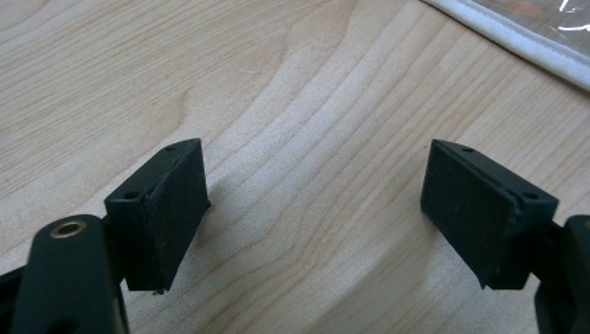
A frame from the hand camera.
the surface at <571, 148> camera range ... 0.114 m.
front-most of the surface at <404, 273>, the surface at <10, 95> ... The surface at <404, 273>.
the surface at <263, 28> depth (from camera) ... 0.137 m.
the surface at <326, 102> camera depth ... 0.121 m.
the surface at <259, 113> camera distance ... 0.118 m.
depth to the surface at <21, 135> ... 0.113 m.
spatial distance the surface at <21, 135> to the surface at <259, 113> ... 0.090 m.
the surface at <326, 102> to the surface at <10, 95> dist ... 0.126 m.
